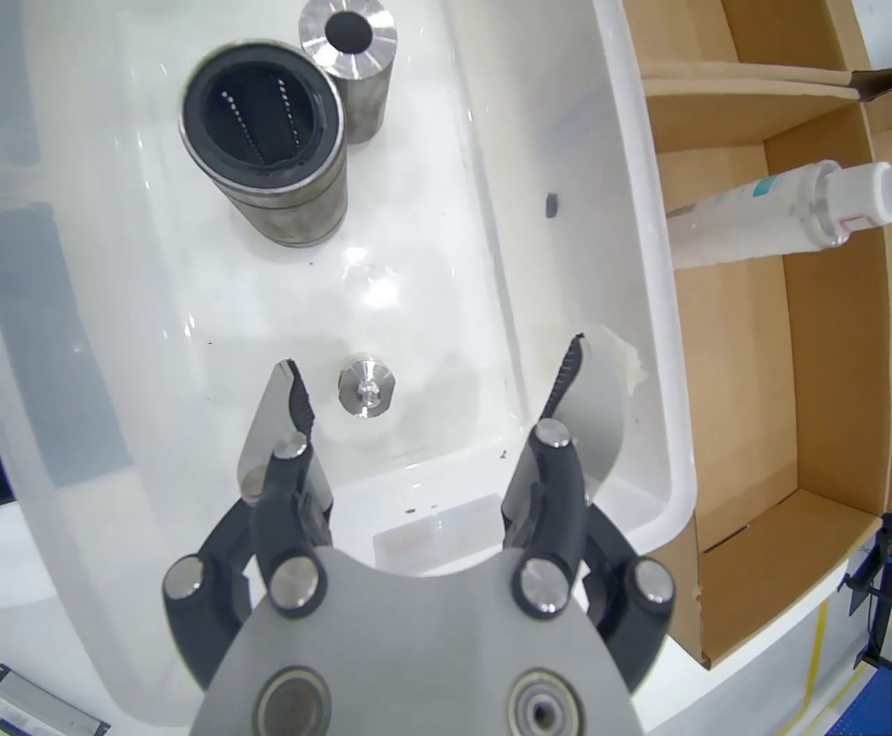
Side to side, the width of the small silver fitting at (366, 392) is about 2.9 cm.
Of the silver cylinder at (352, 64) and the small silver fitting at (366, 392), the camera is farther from the small silver fitting.
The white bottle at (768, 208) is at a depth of 14.2 cm.
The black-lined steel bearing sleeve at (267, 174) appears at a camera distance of 10.5 cm.
